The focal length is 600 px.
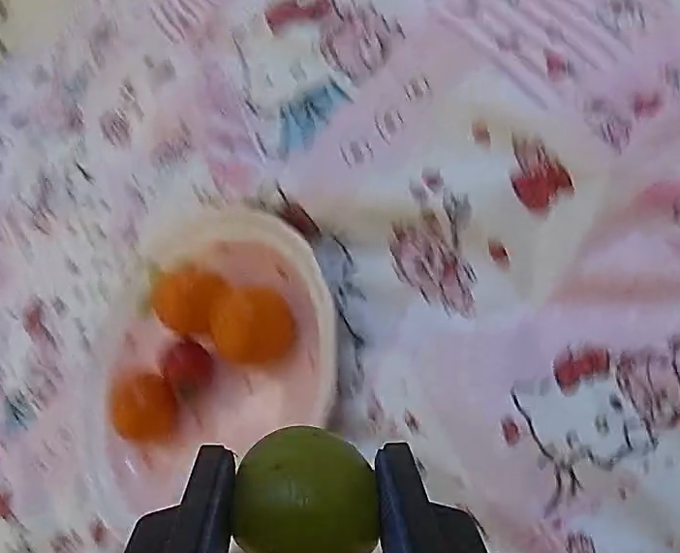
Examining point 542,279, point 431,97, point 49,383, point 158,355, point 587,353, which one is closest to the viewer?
point 587,353

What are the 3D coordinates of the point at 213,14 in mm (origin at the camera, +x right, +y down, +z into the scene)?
(-98, -211, 439)

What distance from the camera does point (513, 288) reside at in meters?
0.238

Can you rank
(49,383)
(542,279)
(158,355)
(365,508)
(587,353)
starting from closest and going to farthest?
(365,508), (587,353), (542,279), (158,355), (49,383)

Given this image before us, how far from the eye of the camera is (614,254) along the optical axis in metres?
0.206

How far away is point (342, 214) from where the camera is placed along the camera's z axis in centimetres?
29.0

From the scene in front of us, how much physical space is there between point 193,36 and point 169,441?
31.7 centimetres

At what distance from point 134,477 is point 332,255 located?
0.591 feet

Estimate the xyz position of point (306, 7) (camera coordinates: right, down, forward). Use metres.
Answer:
(-0.020, -0.176, 0.363)

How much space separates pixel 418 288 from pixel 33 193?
17.44 inches

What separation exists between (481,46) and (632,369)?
16.0 centimetres

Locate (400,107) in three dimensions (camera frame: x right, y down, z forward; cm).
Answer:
(3.0, -8.3, 28.5)

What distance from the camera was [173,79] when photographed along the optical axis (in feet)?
1.478

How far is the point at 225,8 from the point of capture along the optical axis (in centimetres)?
42.9

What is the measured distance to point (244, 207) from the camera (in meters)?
0.329

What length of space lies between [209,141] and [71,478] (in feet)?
0.806

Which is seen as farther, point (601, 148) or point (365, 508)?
point (601, 148)

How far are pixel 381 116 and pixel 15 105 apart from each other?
61.6cm

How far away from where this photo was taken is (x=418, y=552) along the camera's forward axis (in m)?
0.085

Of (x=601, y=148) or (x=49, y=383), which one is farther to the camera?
(x=49, y=383)

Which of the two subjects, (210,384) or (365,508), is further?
(210,384)

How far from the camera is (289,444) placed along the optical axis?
0.112 meters

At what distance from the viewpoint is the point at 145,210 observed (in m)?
0.404
